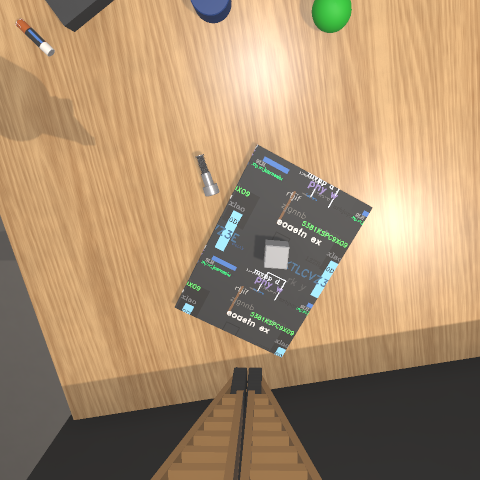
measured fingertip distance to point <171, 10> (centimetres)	42.4
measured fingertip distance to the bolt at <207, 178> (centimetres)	33.2
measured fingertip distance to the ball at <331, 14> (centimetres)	38.1
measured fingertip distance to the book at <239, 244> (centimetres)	32.7
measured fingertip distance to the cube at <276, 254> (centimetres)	30.0
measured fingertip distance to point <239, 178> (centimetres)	34.3
